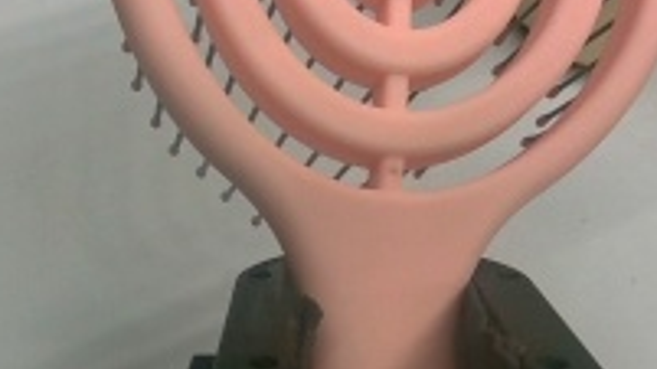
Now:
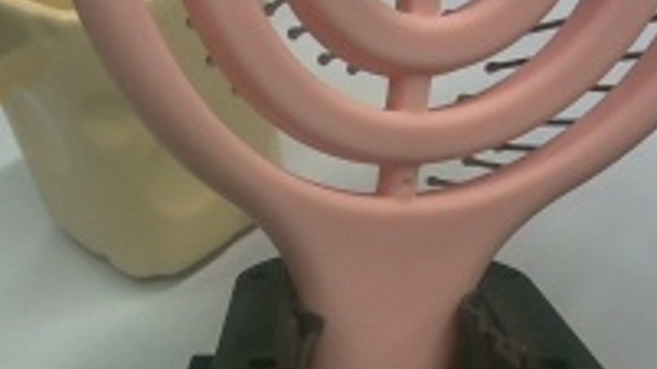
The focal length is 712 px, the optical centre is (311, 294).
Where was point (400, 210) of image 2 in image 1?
moved
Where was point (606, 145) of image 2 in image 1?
moved
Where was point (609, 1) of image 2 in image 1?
moved
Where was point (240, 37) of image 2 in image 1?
moved
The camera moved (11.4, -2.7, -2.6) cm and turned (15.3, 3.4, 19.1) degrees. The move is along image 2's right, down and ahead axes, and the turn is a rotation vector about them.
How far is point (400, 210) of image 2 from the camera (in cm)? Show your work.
Same point in image 1: it moved, so can't triangulate
Depth by eye ≈ 8.0 cm
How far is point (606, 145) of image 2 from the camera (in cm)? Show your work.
Same point in image 1: it moved, so can't triangulate
Depth by eye ≈ 8.3 cm
